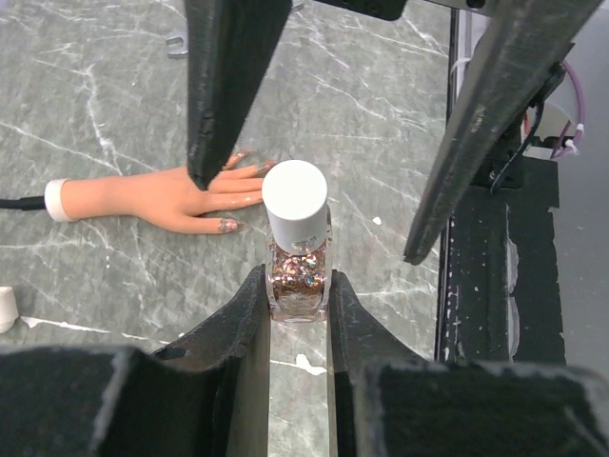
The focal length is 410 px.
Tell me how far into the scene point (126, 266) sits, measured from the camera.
Approx. 18.2 in.

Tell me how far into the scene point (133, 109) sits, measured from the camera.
Approx. 22.2 in.

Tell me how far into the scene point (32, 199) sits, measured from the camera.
Approx. 19.0 in.

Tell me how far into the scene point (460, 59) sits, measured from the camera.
Approx. 22.4 in.

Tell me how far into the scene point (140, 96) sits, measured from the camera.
Approx. 22.6 in.

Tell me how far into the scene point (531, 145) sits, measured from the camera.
Approx. 19.7 in.

